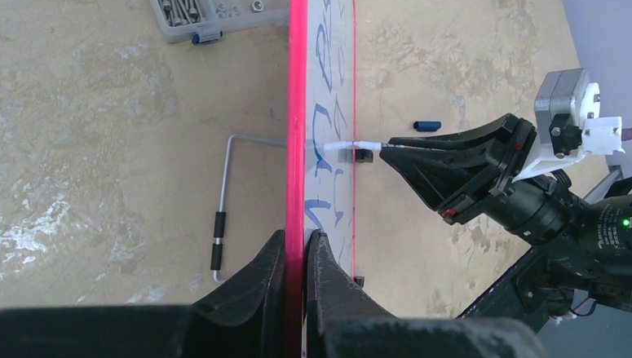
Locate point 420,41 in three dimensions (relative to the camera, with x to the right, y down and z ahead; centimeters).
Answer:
(14.6, -19.2, 48.8)

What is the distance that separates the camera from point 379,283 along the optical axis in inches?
17.60

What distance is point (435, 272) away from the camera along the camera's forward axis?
0.489 metres

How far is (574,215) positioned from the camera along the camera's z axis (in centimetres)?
27.5

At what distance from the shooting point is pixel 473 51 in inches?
21.10

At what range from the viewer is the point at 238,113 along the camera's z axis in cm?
37.3

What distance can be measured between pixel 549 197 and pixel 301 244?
259 millimetres

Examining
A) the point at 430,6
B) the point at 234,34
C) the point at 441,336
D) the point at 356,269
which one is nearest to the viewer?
the point at 441,336

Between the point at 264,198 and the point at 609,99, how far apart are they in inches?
27.94

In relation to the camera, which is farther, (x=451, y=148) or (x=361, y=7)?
(x=361, y=7)

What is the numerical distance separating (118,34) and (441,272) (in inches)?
18.97

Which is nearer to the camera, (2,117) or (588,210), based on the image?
(588,210)

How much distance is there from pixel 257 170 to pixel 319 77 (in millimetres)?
243

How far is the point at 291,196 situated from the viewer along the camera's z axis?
0.116m

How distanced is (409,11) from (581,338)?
64.7cm

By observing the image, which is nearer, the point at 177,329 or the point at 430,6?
the point at 177,329

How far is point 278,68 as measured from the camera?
394 millimetres

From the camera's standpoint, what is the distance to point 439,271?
0.492m

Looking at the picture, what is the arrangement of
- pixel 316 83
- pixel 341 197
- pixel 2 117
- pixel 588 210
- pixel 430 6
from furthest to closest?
pixel 430 6 > pixel 2 117 > pixel 588 210 > pixel 341 197 > pixel 316 83

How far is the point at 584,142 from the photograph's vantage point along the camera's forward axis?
22.2 centimetres

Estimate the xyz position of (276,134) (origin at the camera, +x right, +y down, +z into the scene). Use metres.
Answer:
(-0.044, -0.050, 0.391)

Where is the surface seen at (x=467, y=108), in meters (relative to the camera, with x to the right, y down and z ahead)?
(0.230, -0.106, 0.527)

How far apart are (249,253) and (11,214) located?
0.680 ft
